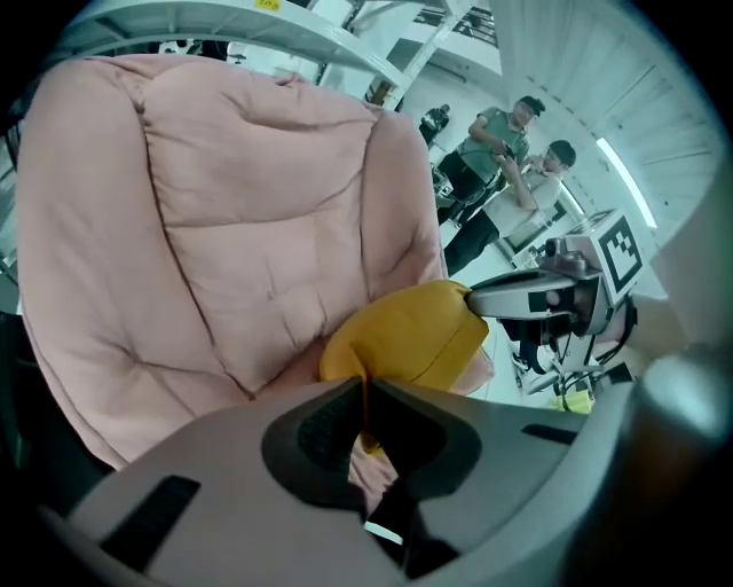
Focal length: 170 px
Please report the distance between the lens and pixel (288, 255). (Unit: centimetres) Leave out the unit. 28.9
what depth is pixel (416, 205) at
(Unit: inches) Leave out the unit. 13.5
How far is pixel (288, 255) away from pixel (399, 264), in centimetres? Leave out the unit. 25.0
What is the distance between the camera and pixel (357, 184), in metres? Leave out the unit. 0.315
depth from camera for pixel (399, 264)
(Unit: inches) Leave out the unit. 16.1
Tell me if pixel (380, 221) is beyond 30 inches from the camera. Nope.
